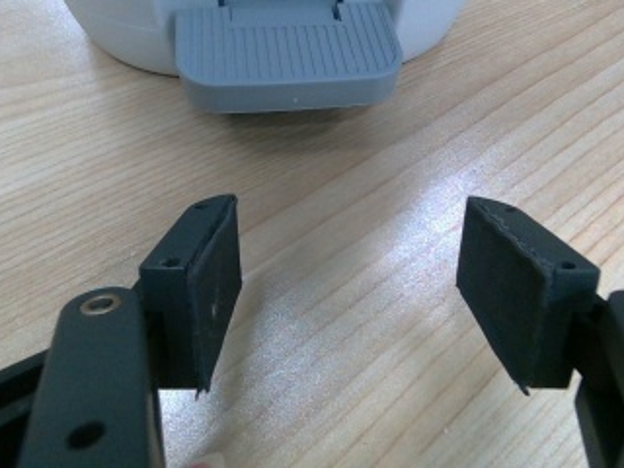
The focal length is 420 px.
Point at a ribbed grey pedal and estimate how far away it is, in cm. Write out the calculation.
Pixel: (273, 53)
Edge pixels: (176, 56), (400, 56)
Span in the image = 400 - 176 = 224 px
True span ≈ 6.5 cm
Distance from the camera = focal length × true span / span in the image = 420 × 6.5 / 224 = 12.2 cm
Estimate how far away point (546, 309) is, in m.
0.074
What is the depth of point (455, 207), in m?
0.137
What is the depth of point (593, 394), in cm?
7.1
